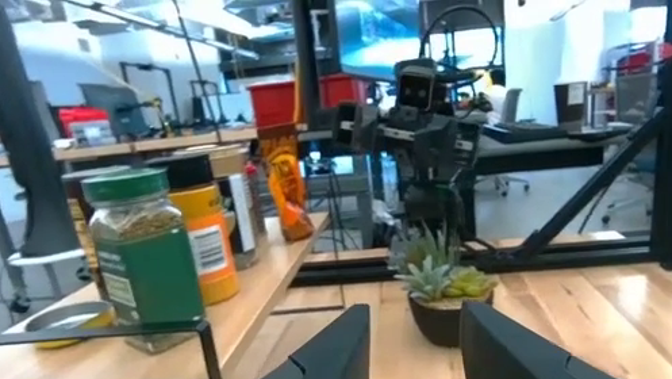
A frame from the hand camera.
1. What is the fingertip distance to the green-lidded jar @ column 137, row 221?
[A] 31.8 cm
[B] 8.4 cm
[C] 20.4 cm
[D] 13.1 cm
C
